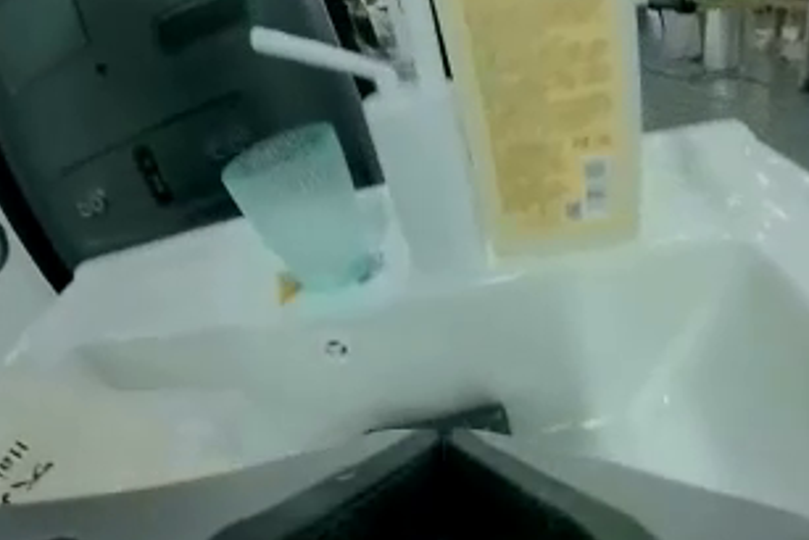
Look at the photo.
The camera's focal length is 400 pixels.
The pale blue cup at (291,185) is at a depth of 228 mm.
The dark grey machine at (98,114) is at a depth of 403 mm.
